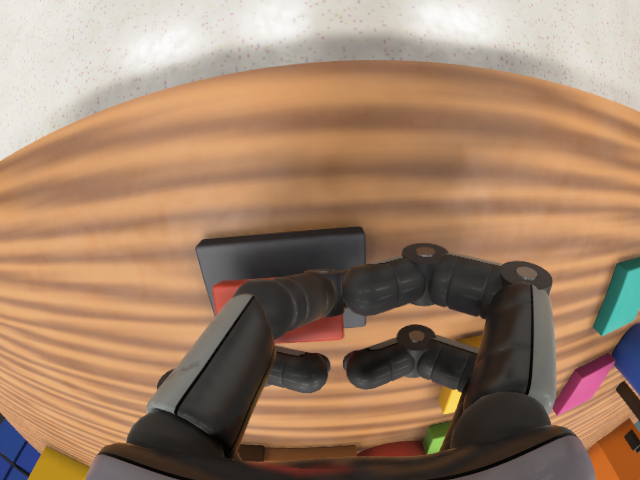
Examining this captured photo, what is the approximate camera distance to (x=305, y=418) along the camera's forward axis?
0.723 ft

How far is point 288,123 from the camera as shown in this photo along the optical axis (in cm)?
13.3

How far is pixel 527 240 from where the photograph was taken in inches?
6.24

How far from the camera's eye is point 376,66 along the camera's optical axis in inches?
4.81

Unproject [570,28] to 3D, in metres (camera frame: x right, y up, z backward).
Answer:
(1.008, 0.851, -0.630)

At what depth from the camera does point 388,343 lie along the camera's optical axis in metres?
0.106

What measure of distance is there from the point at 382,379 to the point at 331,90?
0.418ft

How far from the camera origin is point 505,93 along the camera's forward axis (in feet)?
0.408

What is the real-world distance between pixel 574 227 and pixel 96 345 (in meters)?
0.398

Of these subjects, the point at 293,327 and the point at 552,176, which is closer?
the point at 293,327

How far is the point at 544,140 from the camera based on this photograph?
5.25 inches

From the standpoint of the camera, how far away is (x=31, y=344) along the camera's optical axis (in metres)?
0.202

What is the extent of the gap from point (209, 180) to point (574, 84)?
1.357 metres

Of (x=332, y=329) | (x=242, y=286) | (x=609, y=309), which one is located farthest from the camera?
(x=609, y=309)

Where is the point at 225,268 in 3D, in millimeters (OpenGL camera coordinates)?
(-50, -15, -149)

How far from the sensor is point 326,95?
0.128m

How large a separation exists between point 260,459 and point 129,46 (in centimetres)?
115.2

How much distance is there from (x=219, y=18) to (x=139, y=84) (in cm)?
34.2

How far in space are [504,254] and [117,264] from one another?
254 millimetres

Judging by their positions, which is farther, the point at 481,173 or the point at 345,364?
the point at 481,173

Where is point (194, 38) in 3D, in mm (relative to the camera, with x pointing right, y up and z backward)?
(-394, 632, -702)

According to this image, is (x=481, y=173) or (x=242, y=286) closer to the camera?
(x=242, y=286)

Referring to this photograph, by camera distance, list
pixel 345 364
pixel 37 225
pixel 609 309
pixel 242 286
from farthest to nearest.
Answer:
1. pixel 609 309
2. pixel 37 225
3. pixel 345 364
4. pixel 242 286
